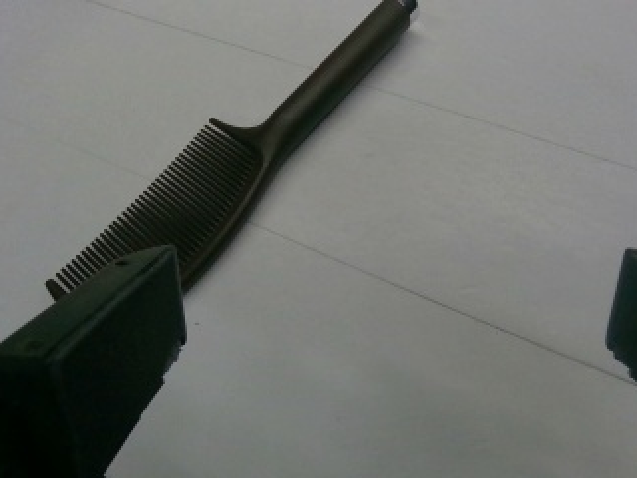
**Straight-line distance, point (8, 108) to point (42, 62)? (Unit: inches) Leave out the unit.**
1.4

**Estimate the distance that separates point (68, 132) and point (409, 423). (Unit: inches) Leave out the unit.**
8.6

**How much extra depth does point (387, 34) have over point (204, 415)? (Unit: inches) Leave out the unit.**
2.0

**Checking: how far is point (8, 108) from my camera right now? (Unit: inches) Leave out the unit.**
9.8

